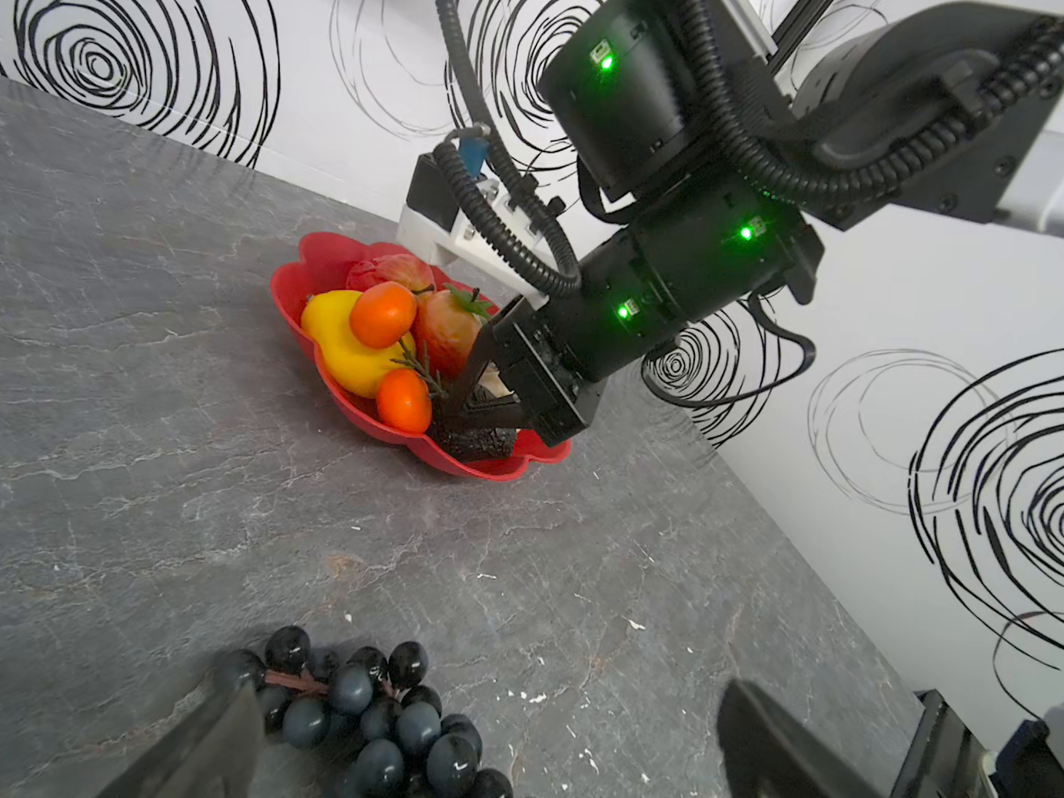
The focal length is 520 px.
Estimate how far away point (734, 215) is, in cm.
21.1
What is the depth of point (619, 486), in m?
0.525
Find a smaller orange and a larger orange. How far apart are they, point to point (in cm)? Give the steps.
Smaller orange: pixel (404, 402), depth: about 32.1 cm
Larger orange: pixel (383, 314), depth: about 31.7 cm
Gap across the image: about 5.2 cm
Depth gap = 32.1 - 31.7 = 0.4 cm
Straight-line distance = sqrt(gap across the image^2 + depth gap^2) = sqrt(5.2^2 + 0.4^2) = 5.2 cm
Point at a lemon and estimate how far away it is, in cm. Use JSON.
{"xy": [344, 352], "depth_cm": 33.3}
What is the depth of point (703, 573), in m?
0.499
